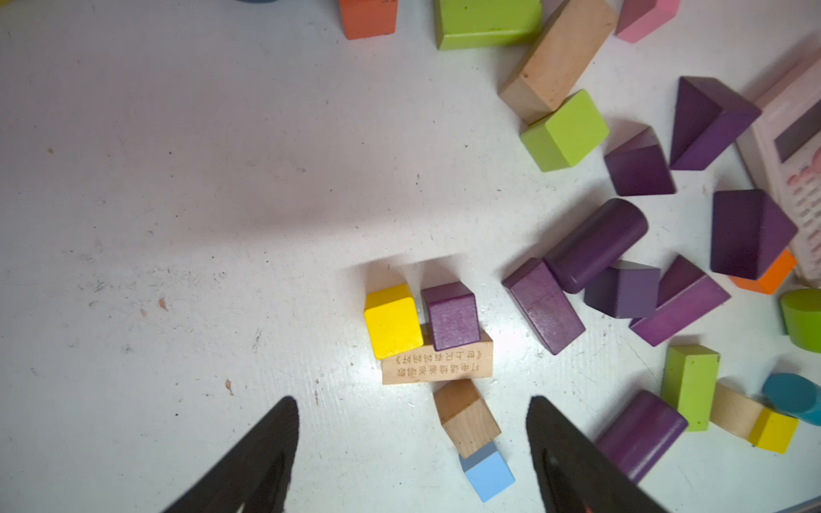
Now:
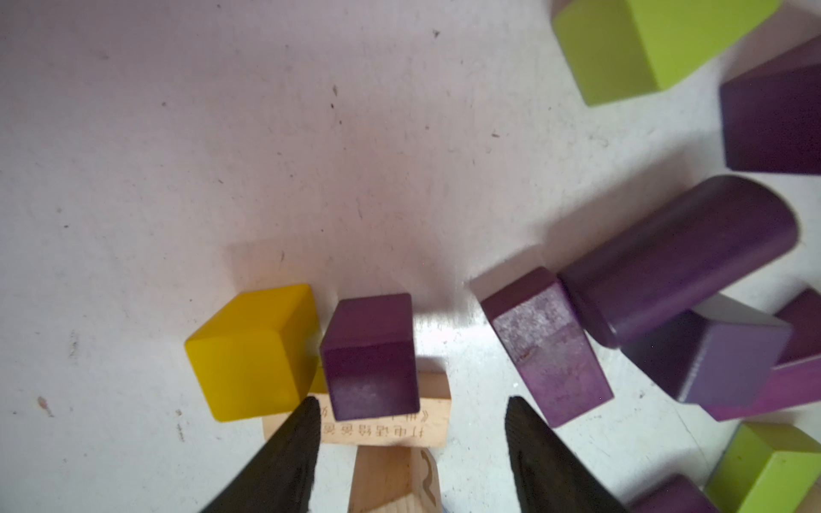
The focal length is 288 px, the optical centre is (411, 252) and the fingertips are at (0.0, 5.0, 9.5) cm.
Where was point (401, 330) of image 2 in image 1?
[468, 292]
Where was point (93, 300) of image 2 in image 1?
[274, 306]
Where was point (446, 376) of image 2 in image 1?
[487, 332]
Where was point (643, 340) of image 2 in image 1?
[591, 287]
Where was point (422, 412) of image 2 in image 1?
[477, 351]
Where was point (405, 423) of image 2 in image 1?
[468, 361]
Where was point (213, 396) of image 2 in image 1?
[377, 342]
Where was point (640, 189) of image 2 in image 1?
[577, 210]
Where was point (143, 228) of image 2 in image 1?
[310, 258]
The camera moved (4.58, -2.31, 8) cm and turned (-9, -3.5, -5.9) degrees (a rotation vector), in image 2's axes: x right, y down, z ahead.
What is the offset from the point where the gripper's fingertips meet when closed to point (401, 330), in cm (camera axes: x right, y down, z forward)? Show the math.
In image 1: (468, 292)
Lens distortion: small
With the camera's turn undone = (468, 292) rotated by (9, 3.5, 5.9) degrees = (484, 253)
Shift in x = 484 - 401 = 83 px
Pixels from centre = 484 - 411 = 73 px
Depth = (focal length * move right - pixels from centre * move ahead) / shift = (288 * 4.58 - 73 * 8) / 83 = (1319.04 - 584) / 83 = 735.04 / 83 = 8.9 cm
Right of the camera = (x - centre x) * depth / focal length = (401 - 411) * 8.9 / 288 = -0.3 cm
Down from the camera = (y - centre y) * depth / focal length = (330 - 252) * 8.9 / 288 = 2.4 cm
Offset = (right, down, depth) - fingertips = (-0.3, 2.4, 8.9) - (0.0, 5.0, 9.5) = (-0.3, -2.6, -0.6) cm
Between the fingers? no
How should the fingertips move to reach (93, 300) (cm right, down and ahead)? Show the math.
In image 1: (274, 306)
Lens distortion: small
With the camera's turn undone = (274, 306) rotated by (9, 3.5, 5.9) degrees = (294, 247)
Shift in x = 294 - 93 = 201 px
Pixels from centre = 294 - 411 = -117 px
Depth = (focal length * move right - pixels from centre * move ahead) / shift = (288 * 4.58 - (-117) * 8) / 201 = (1319.04 - (-936)) / 201 = 2255.04 / 201 = 11.2 cm
Right of the camera = (x - centre x) * depth / focal length = (93 - 411) * 11.2 / 288 = -12.4 cm
Down from the camera = (y - centre y) * depth / focal length = (300 - 252) * 11.2 / 288 = 1.9 cm
Offset = (right, down, depth) - fingertips = (-12.4, 1.9, 11.2) - (0.0, 5.0, 9.5) = (-12.4, -3.1, 1.7) cm
Between the fingers? no
